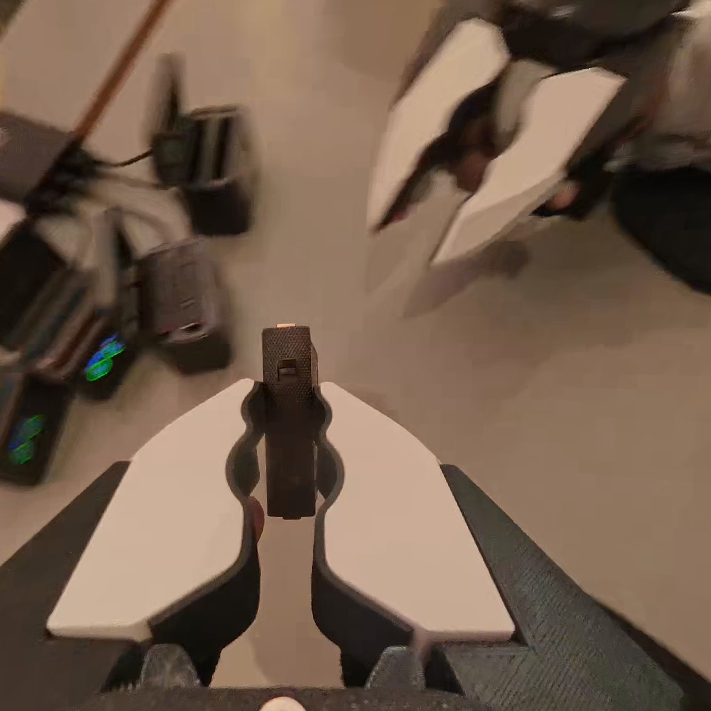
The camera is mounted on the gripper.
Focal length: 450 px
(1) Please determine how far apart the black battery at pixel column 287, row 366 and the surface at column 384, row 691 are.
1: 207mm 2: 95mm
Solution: 2
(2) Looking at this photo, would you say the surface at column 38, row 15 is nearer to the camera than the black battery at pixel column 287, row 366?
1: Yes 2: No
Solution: 2
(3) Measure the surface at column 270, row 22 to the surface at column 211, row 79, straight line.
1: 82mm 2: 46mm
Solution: 1
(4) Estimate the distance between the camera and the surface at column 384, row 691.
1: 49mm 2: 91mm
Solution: 1
